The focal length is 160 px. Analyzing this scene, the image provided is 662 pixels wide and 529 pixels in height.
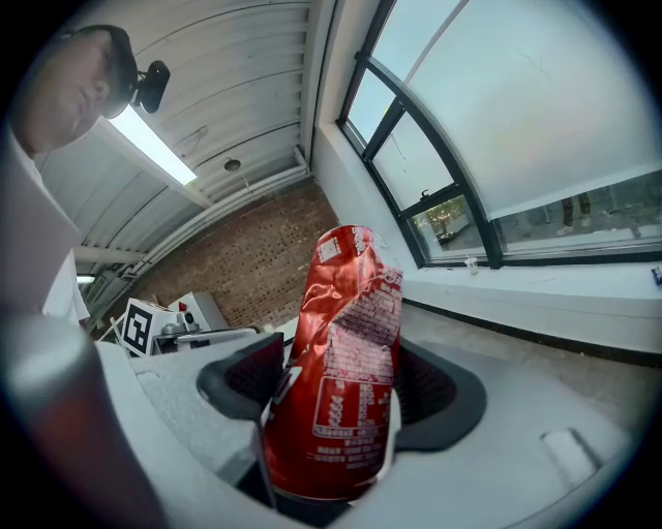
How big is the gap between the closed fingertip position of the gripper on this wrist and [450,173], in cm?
129.2

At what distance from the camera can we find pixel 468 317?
98.7 centimetres

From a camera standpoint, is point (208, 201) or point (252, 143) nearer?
point (252, 143)

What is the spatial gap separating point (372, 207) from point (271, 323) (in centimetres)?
229.3

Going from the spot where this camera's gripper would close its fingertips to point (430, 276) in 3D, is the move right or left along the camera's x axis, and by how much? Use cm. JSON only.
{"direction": "right", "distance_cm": 92.1}

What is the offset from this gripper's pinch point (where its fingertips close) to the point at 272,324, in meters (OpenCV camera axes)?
(-1.034, 0.982, 2.259)

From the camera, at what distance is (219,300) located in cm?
220.5

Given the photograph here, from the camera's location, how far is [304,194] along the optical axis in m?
2.582

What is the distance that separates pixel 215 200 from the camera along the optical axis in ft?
7.113

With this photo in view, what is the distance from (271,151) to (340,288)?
267.1 cm

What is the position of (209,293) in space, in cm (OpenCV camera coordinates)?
(-203.2, 51.6, 209.4)

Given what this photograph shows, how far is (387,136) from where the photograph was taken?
1.212m

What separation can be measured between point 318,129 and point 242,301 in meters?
2.735

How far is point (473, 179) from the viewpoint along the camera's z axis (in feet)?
2.550

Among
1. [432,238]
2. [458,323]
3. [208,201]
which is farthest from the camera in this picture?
[208,201]

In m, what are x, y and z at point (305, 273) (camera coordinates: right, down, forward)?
(-0.497, 0.186, 2.521)

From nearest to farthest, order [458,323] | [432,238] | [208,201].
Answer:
1. [458,323]
2. [432,238]
3. [208,201]

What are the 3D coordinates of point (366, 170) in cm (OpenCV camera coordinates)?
(35.2, -105.1, 164.7)

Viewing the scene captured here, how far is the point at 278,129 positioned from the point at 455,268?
258.4 centimetres

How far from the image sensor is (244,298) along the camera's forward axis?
230.0cm

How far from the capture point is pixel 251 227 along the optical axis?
237.8 centimetres

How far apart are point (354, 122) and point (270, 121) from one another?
1004 mm

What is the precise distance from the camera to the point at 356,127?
4.978ft

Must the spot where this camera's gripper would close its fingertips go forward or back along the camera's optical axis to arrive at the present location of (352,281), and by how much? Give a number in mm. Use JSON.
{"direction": "back", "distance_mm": 25}

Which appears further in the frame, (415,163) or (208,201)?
(208,201)

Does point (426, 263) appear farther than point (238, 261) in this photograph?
No

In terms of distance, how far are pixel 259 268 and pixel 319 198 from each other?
5.098ft
